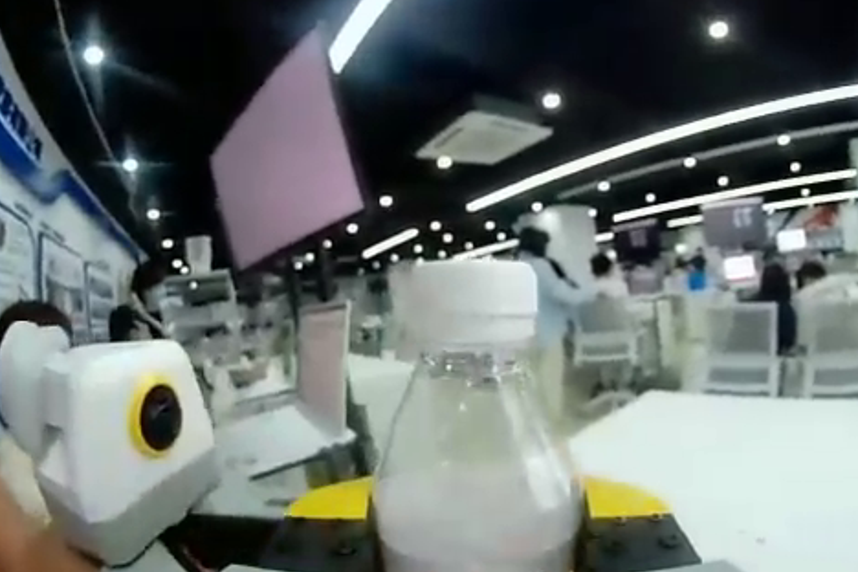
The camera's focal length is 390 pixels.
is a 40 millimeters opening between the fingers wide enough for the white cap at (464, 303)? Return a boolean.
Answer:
True
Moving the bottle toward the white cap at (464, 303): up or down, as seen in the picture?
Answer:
up
